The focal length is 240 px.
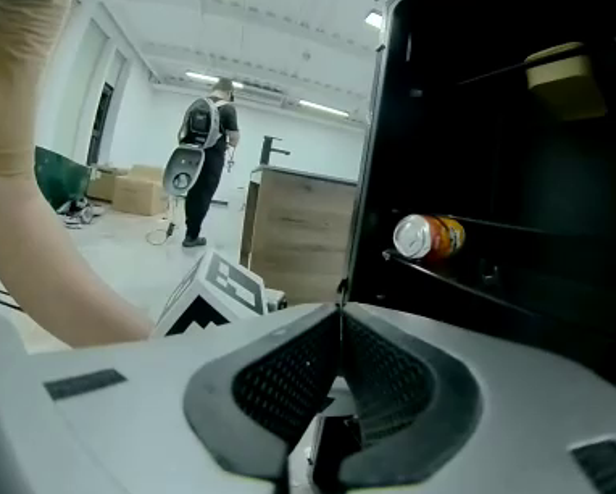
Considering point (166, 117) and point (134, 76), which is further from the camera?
point (166, 117)

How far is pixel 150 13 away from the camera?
2.68 m

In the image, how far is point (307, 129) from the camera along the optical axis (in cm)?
543.9

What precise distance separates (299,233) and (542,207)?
0.86m

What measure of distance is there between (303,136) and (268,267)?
5187mm

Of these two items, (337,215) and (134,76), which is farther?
(134,76)

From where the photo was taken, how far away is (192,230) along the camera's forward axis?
2525 millimetres

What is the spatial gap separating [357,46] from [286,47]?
139.6 centimetres

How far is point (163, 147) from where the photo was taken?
5.52m

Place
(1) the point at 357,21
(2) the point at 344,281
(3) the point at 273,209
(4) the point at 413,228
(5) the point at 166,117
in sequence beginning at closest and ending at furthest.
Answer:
(4) the point at 413,228 → (2) the point at 344,281 → (3) the point at 273,209 → (1) the point at 357,21 → (5) the point at 166,117

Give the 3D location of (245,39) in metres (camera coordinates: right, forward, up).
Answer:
(-1.309, 3.437, 3.701)

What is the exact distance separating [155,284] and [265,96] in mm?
5212

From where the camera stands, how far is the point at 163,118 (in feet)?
17.42

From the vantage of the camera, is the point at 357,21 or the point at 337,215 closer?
the point at 337,215

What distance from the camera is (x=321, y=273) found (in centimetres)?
113.9

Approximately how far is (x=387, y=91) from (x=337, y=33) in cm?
392.5

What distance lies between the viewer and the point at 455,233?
309 mm

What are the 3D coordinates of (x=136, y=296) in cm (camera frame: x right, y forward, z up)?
(-100.1, 134.4, -32.5)

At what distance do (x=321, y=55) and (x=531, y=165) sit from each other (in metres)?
4.72

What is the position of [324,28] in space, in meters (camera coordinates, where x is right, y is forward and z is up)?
(0.150, 2.729, 3.265)

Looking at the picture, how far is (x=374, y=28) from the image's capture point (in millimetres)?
2465

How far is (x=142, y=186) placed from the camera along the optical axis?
346.1cm

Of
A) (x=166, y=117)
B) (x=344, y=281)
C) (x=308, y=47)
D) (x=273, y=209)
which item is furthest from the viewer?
(x=166, y=117)
